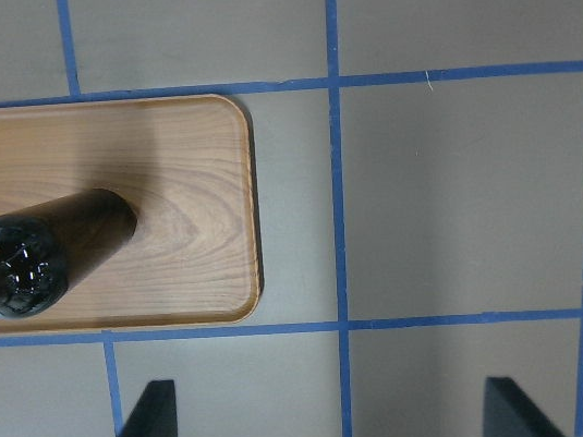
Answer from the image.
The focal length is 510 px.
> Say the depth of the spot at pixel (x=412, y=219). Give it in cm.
roughly 48.9 centimeters
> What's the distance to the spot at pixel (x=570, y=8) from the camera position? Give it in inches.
roughly 17.6 inches
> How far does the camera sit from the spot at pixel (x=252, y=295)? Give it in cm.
roughly 50.5 centimeters
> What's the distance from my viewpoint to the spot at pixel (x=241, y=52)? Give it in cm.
roughly 46.0 centimeters
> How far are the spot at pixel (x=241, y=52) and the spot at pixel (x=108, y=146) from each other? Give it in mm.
roughly 154 millimeters
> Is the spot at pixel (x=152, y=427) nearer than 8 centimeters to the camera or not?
no
